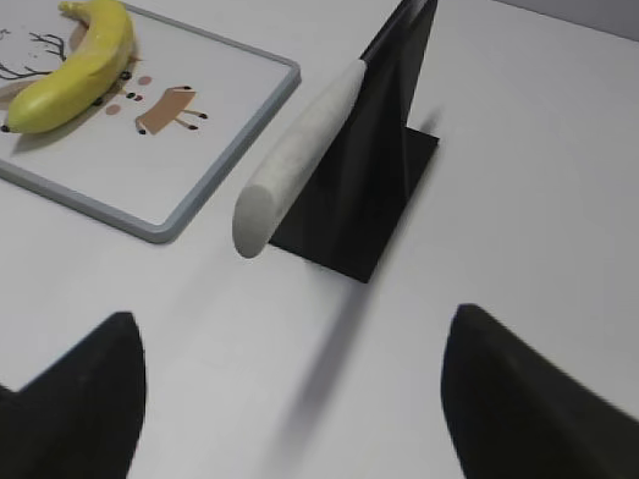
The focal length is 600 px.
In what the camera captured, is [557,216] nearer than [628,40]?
Yes

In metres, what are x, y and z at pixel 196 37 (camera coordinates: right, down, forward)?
(-0.113, -0.186, 0.548)

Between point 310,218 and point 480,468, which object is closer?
point 480,468

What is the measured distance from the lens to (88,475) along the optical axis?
0.291ft

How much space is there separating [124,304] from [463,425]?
301 mm

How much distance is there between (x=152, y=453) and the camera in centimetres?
31.8

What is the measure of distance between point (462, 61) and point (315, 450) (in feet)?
1.263

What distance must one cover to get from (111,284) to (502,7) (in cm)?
48.0

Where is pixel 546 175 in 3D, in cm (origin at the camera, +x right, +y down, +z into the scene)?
(17.6, -5.0, 47.0)

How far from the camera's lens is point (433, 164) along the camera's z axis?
470mm

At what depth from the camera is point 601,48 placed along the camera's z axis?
1.920 feet

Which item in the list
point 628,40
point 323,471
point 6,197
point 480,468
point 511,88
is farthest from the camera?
point 628,40

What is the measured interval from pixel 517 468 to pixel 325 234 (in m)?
0.291

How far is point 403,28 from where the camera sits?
36.6 cm

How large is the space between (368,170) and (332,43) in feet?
0.702

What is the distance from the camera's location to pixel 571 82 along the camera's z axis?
1.796ft

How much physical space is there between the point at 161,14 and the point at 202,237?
0.275 metres

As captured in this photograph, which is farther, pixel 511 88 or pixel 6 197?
pixel 511 88

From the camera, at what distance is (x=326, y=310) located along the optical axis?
1.248 feet

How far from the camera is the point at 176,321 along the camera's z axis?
36.9 centimetres

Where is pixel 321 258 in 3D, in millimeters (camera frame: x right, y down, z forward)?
(2, 13, 398)

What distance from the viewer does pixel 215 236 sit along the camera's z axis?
0.413 metres

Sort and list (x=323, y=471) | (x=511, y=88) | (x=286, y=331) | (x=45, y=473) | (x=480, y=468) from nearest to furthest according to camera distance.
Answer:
(x=45, y=473) → (x=480, y=468) → (x=323, y=471) → (x=286, y=331) → (x=511, y=88)
